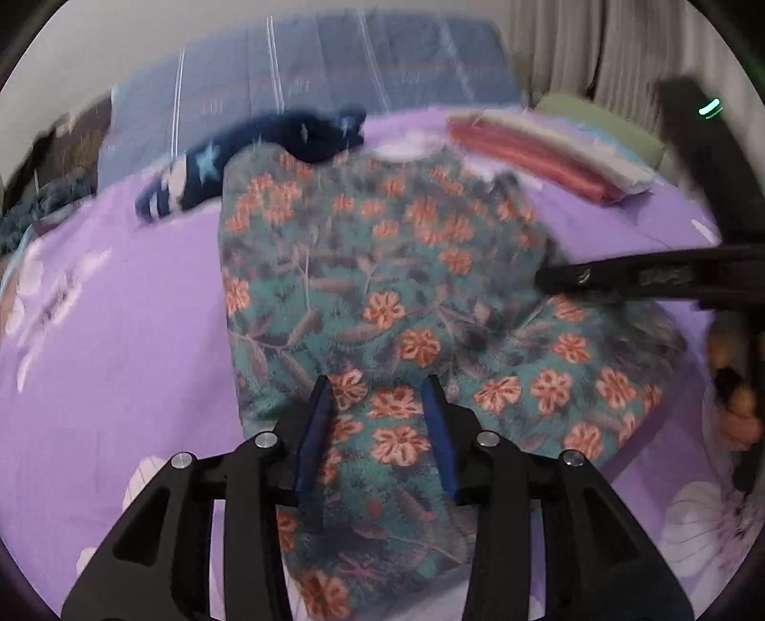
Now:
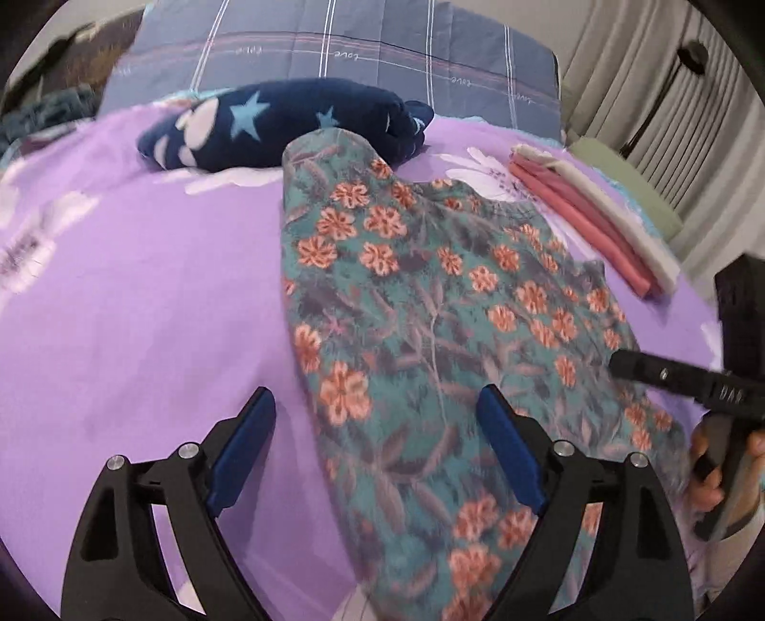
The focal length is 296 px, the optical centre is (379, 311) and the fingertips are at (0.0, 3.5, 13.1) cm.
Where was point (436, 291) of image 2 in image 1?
[325, 223]
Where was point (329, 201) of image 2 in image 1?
[244, 190]
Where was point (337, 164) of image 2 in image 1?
[252, 167]
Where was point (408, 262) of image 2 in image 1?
[302, 210]
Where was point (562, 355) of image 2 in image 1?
[452, 250]
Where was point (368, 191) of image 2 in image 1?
[272, 176]
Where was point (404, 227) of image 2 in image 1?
[300, 189]
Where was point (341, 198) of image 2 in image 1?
[253, 186]
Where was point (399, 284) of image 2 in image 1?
[291, 225]
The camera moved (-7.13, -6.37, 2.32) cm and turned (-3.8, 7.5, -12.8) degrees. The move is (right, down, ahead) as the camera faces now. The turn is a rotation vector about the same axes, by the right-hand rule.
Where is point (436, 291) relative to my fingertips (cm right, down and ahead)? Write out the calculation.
Same point in image 1: (325, 223)
Lens distortion: small
Corrected for the turn = (325, 223) rotated by (3.8, -7.5, 12.8) degrees = (307, 184)
Disparity in x = 307 - 436 = -129 px
Pixels from centre = 307 - 379 = -72 px
Depth = (focal length × move right - pixels from centre × move ahead) / disparity = (296 × (-7.13) - (-72) × 2.32) / (-129) = (-2110.48 - (-167.04)) / (-129) = -1943.44 / (-129) = 15.1 cm
Right of the camera = (x - centre x) × depth / focal length = (436 - 379) × 15.1 / 296 = 2.9 cm
Down from the camera = (y - centre y) × depth / focal length = (291 - 311) × 15.1 / 296 = -1.0 cm
Offset = (right, down, depth) - fingertips = (2.9, -1.0, 15.1) - (0.0, 3.5, 13.1) = (2.9, -4.5, 2.0) cm
Between the fingers? no
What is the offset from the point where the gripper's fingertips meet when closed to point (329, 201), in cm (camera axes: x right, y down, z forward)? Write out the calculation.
Same point in image 1: (244, 190)
Lens distortion: too large to triangulate
Depth ≈ 14.2 cm
Right of the camera ≈ -2.6 cm
Down from the camera ≈ -5.6 cm
Offset = (right, down, depth) - fingertips = (-2.6, -5.6, 14.2) - (0.0, 3.5, 13.1) = (-2.6, -9.1, 1.1) cm
Between the fingers? no
